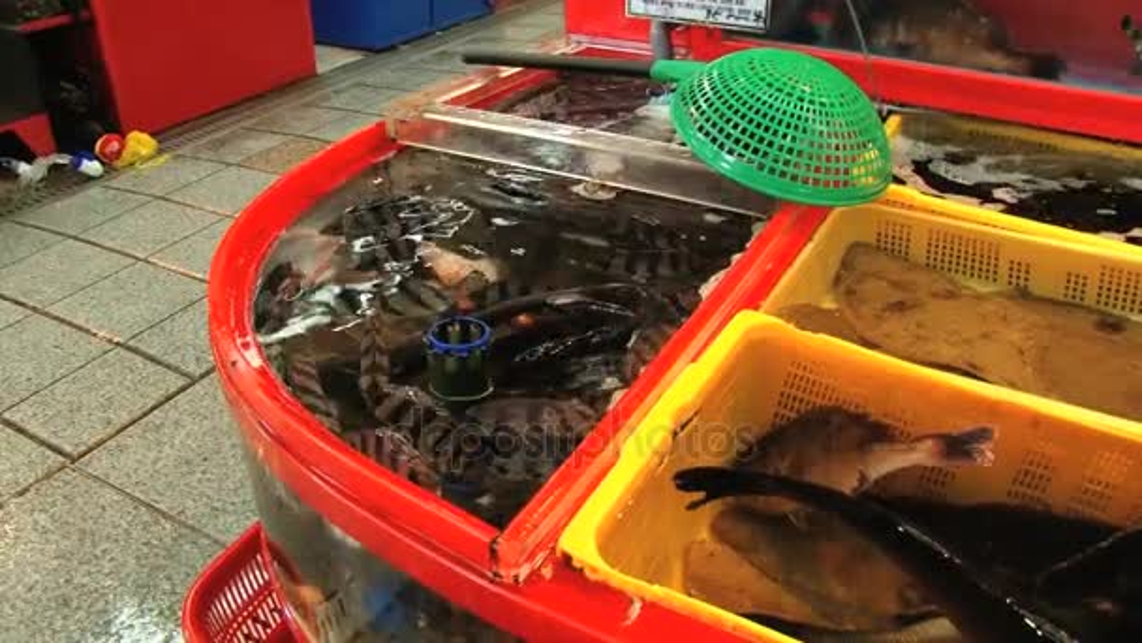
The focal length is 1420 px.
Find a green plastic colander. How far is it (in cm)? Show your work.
Position in the image: (761, 121)
Edge pixels: (468, 53), (889, 162)
Span in the image = sqrt((889 - 468)**2 + (162 - 53)**2) = 435 px
Real span ~ 52.0 cm
Depth = focal length * real span / span in the image = 1420 * 52.0 / 435 = 169.7 cm
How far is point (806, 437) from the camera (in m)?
1.500
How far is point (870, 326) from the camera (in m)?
1.728
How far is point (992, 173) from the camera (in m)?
2.093
